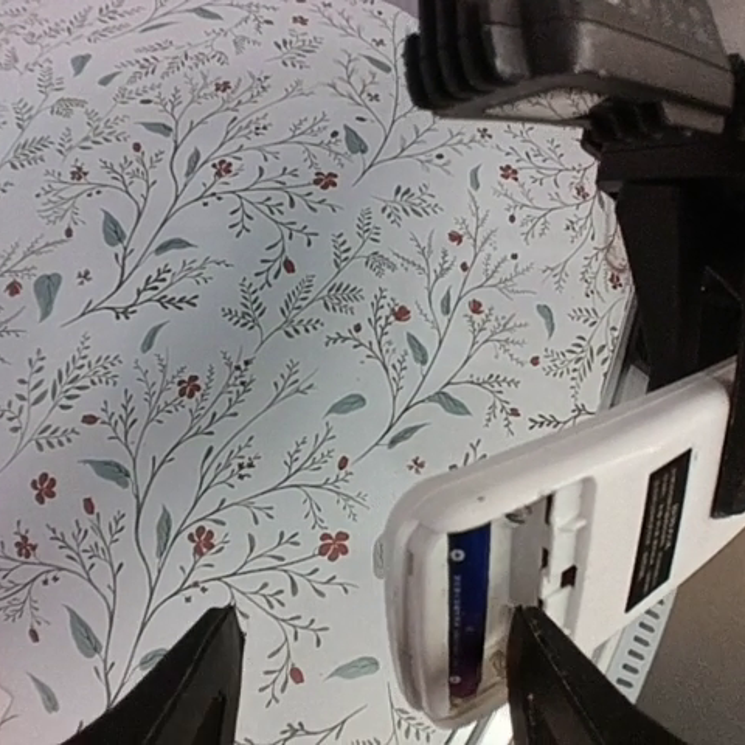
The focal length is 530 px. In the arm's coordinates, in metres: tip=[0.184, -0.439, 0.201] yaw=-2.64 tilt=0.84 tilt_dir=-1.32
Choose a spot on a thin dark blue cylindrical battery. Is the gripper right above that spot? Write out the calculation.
Thin dark blue cylindrical battery: at (467, 554)
Where the gripper would land: (374, 638)
Gap right in the image ≈ 0.008 m
Gap up in the image ≈ 0.016 m
Image right, in the arm's axes = (cos(yaw), sin(yaw)) = (cos(-2.64), sin(-2.64)) = (-0.877, -0.481)
Image up, in the arm's axes = (-sin(yaw), cos(yaw)) = (0.481, -0.877)
Move = gap right × image right + gap up × image up = 0.008 × (-0.877, -0.481) + 0.016 × (0.481, -0.877) = (0.001, -0.018) m
Goal = tip + move = (0.184, -0.439) + (0.001, -0.018) = (0.185, -0.457) m
Length of the move = √(0.001² + (-0.018)²) = 0.018 m
Lined up (within 0.02 m)? 0.018 < 0.02, so yes
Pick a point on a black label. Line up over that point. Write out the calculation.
Black label: at (668, 481)
Where the gripper would land: (374, 638)
Gap right in the image ≈ 0.055 m
Gap up in the image ≈ 0.028 m
Image right, in the arm's axes = (cos(yaw), sin(yaw)) = (cos(-2.64), sin(-2.64)) = (-0.877, -0.481)
Image up, in the arm's axes = (-sin(yaw), cos(yaw)) = (0.481, -0.877)
Move = gap right × image right + gap up × image up = 0.055 × (-0.877, -0.481) + 0.028 × (0.481, -0.877) = (-0.035, -0.051) m
Goal = tip + move = (0.184, -0.439) + (-0.035, -0.051) = (0.149, -0.490) m
Length of the move = √((-0.035)² + (-0.051)²) = 0.062 m
Lined up to begin with (within 0.02 m)? 0.062 ≥ 0.02, so no
